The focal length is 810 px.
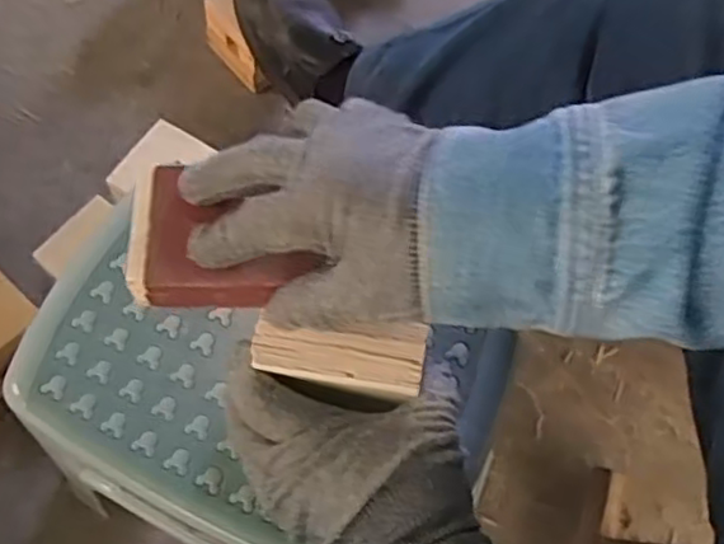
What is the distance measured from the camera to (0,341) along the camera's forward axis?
29.84 inches

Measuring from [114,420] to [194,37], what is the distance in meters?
0.652

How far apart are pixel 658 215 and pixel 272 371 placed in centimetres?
20.7

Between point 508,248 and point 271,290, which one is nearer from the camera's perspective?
point 508,248

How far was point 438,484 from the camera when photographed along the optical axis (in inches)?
15.84

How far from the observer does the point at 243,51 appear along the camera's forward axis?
3.101 ft

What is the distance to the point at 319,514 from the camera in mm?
409

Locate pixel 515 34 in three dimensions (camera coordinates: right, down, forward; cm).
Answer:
(11.9, -18.5, 65.2)

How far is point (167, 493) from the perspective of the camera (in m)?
0.487

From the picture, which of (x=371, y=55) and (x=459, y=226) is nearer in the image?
(x=459, y=226)

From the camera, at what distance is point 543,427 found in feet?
2.691

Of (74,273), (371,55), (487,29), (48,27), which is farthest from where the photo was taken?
(48,27)

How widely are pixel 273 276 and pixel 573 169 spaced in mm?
156

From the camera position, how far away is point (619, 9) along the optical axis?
565mm

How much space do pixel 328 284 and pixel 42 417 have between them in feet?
0.788

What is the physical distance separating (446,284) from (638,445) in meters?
0.540

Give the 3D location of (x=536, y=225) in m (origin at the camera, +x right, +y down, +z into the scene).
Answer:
(0.073, -0.019, 0.345)

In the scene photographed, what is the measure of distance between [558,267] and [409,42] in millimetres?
488

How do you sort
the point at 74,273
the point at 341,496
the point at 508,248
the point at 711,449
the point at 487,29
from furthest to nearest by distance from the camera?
the point at 487,29
the point at 74,273
the point at 711,449
the point at 341,496
the point at 508,248

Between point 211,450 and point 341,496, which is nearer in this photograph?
point 341,496

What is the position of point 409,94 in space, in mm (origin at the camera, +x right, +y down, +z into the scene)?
(43, -160, 750)

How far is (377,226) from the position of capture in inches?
14.00

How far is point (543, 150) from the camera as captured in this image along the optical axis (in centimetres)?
35.5
